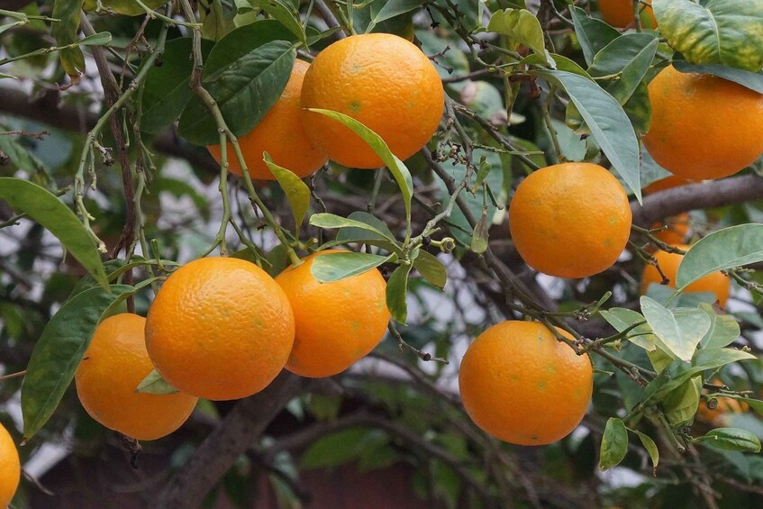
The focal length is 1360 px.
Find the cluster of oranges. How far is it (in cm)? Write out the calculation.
Location: (226, 340)
Edge pixels: (77, 386), (383, 291)
Span in the image = sqrt((383 - 77)^2 + (386 - 291)^2) = 320 px
True span ≈ 16.2 cm
Distance = focal length * true span / span in the image = 1360 * 16.2 / 320 = 68.8 cm
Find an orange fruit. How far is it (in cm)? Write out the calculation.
Location: (220, 328)
Edge pixels: (146, 337), (292, 319)
Span in the image = sqrt((292 - 146)^2 + (337 - 319)^2) = 147 px
True span ≈ 7.2 cm
Distance = focal length * true span / span in the image = 1360 * 7.2 / 147 = 66.6 cm
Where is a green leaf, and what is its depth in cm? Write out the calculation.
Location: (63, 351)
Edge pixels: (23, 436), (113, 285)
Span in the image = sqrt((113 - 23)^2 + (436 - 285)^2) = 176 px
True span ≈ 9.2 cm
Distance = focal length * true span / span in the image = 1360 * 9.2 / 176 = 71.1 cm
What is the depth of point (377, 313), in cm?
72.4
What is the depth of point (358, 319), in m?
0.709
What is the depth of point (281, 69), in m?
0.772
